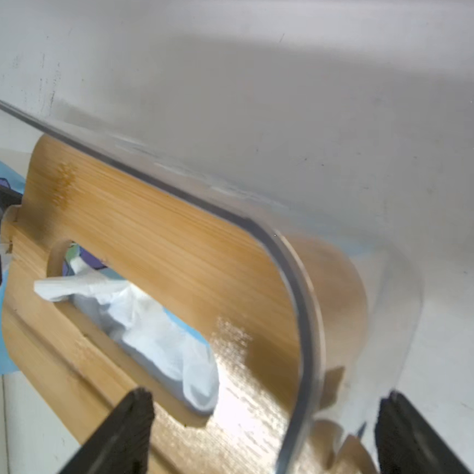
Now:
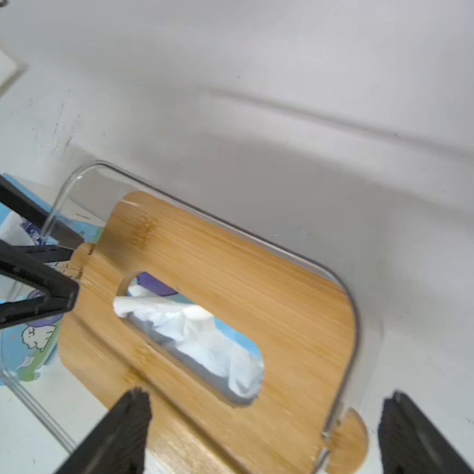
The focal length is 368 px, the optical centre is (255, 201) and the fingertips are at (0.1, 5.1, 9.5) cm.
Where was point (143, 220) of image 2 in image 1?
[61, 169]
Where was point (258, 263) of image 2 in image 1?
[196, 224]
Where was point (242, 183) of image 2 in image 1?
[230, 106]
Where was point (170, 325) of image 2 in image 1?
[119, 305]
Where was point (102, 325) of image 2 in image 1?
[34, 312]
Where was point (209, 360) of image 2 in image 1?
[159, 357]
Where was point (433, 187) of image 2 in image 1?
out of view
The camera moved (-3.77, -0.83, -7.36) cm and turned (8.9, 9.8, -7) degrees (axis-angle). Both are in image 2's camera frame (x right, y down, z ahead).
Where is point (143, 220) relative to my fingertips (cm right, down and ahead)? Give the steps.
Same point in image 1: (61, 169)
Lens distortion: small
With the camera's turn undone = (61, 169) rotated by (-8.9, -9.8, 7) degrees = (-24, 196)
Parallax in x = -24 - 143 = -167 px
Pixels from centre = -24 - 255 = -279 px
Depth = (focal length × move right - pixels from centre × move ahead) / parallax = (368 × (-3.77) - (-279) × (-7.36)) / (-167) = (-1387.36 - 2053.44) / (-167) = -3440.8 / (-167) = 20.6 cm
Right of the camera ≈ -6.3 cm
Down from the camera ≈ 0.9 cm
From the fingertips = (right, down, depth) - fingertips = (-6.3, 0.9, 20.6) - (0.1, 5.1, 9.5) = (-6.4, -4.2, 11.1) cm
Between the fingers? no
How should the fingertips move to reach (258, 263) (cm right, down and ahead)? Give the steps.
Same point in image 1: (196, 224)
Lens distortion: small
With the camera's turn undone = (196, 224) rotated by (-8.9, -9.8, 7) degrees = (121, 273)
Parallax in x = 121 - 258 = -137 px
Pixels from centre = 121 - 255 = -134 px
Depth = (focal length × move right - pixels from centre × move ahead) / parallax = (368 × (-3.77) - (-134) × (-7.36)) / (-137) = (-1387.36 - 986.24) / (-137) = -2373.6 / (-137) = 17.3 cm
Right of the camera ≈ 0.2 cm
Down from the camera ≈ 2.7 cm
From the fingertips = (right, down, depth) - fingertips = (0.2, 2.7, 17.3) - (0.1, 5.1, 9.5) = (0.1, -2.4, 7.8) cm
Between the fingers? no
